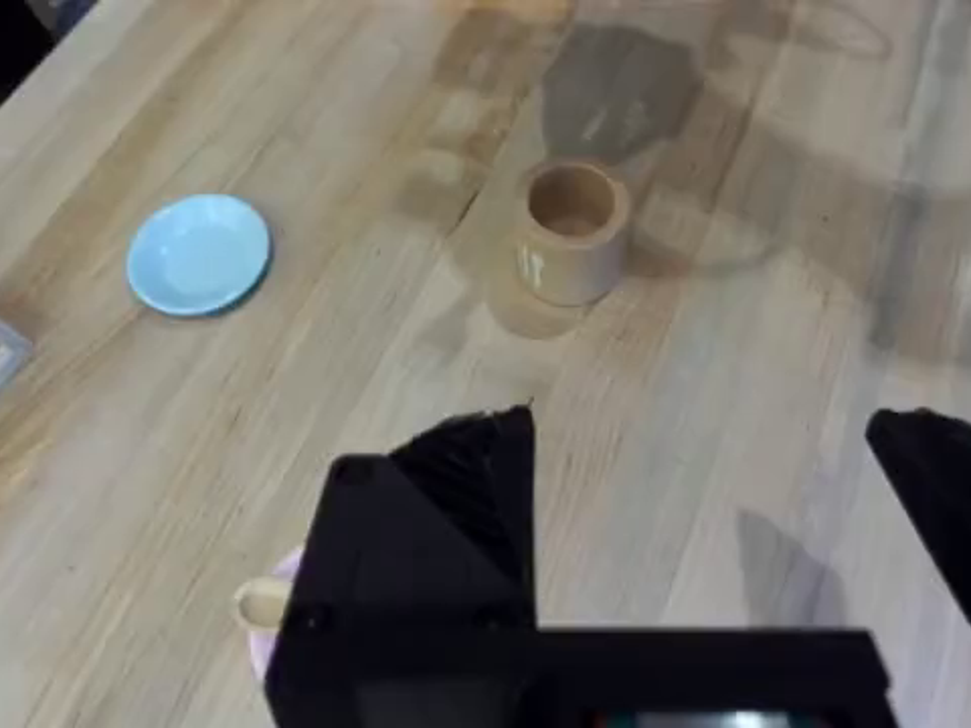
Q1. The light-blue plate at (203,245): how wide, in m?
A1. For the light-blue plate at (203,245), the width is 0.080m.

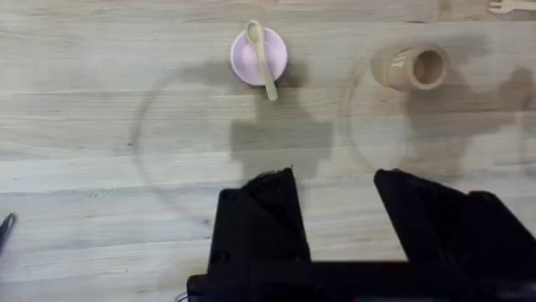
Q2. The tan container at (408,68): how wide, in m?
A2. For the tan container at (408,68), the width is 0.056m.

